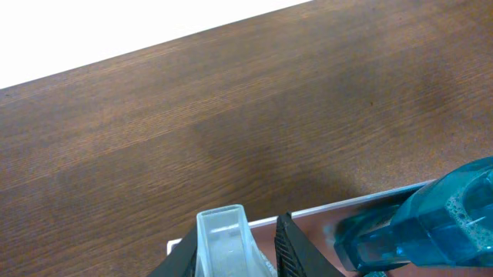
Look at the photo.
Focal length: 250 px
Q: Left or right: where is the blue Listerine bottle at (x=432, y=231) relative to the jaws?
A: Right.
